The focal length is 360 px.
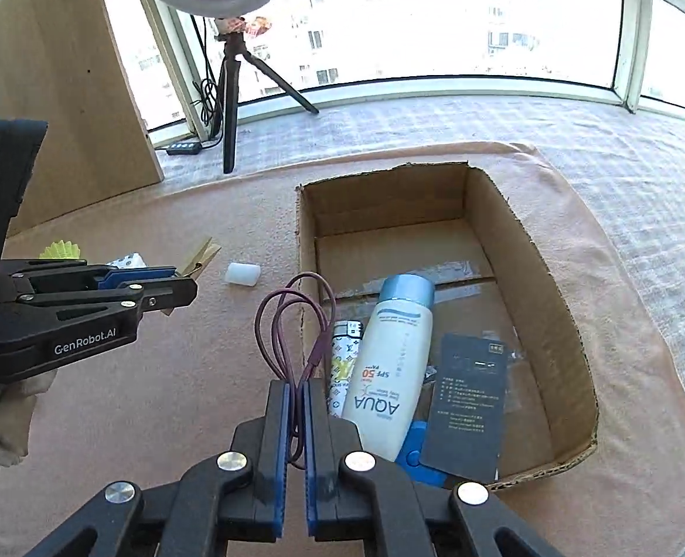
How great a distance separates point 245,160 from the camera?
1.581ft

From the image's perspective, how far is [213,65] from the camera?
0.480 metres

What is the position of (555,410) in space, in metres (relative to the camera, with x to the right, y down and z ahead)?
(0.149, 0.086, 0.206)

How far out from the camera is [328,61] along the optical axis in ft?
1.788

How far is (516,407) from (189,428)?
0.243m

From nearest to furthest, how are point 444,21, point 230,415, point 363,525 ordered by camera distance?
point 363,525, point 230,415, point 444,21

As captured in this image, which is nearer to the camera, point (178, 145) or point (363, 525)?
point (363, 525)

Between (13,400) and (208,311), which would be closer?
(13,400)

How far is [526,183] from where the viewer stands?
0.388 metres

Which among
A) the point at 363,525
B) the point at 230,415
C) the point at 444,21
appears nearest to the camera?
the point at 363,525

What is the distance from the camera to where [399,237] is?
1.119 feet

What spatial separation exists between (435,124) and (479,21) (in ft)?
0.856

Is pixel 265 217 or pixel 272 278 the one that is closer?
pixel 272 278

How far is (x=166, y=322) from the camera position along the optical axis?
309 millimetres

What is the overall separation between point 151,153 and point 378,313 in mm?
415

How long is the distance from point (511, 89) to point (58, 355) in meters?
0.737

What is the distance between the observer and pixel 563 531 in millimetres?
166

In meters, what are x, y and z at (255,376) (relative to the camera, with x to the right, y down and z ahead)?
(-0.066, 0.076, 0.268)

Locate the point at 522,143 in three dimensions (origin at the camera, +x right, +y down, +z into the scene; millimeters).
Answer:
(255, -186, 434)

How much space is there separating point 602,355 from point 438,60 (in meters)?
0.552

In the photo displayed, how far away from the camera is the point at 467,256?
0.316m

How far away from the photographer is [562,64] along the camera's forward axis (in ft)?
1.807

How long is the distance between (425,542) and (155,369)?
290 mm
